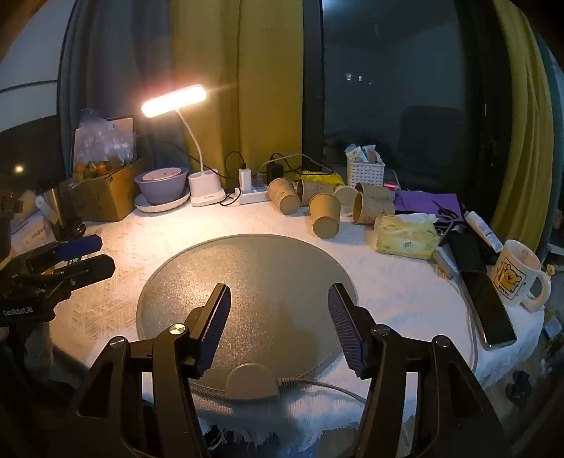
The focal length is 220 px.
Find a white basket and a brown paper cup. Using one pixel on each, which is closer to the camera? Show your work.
White basket: at (361, 172), depth ≈ 52.4 cm
Brown paper cup: at (324, 207), depth ≈ 41.1 cm
Comparison: 41.1 < 52.4
Closer to the camera: brown paper cup
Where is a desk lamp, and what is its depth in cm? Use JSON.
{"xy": [206, 191], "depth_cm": 59.5}
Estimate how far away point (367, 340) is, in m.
0.07
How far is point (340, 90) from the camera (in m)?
0.56
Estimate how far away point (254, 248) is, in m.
0.39
